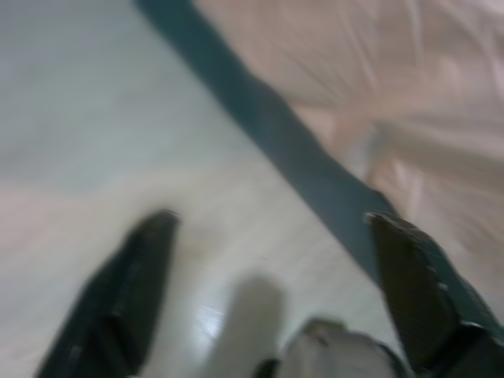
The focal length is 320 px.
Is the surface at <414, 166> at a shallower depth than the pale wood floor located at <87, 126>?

Yes.

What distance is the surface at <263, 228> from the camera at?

About 24.0 inches.

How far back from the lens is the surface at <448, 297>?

About 2.8 inches.

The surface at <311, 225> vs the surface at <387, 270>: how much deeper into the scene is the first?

About 20.8 inches.

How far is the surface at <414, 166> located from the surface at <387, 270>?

About 10.7 inches.

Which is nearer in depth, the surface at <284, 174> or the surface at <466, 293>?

The surface at <466, 293>.

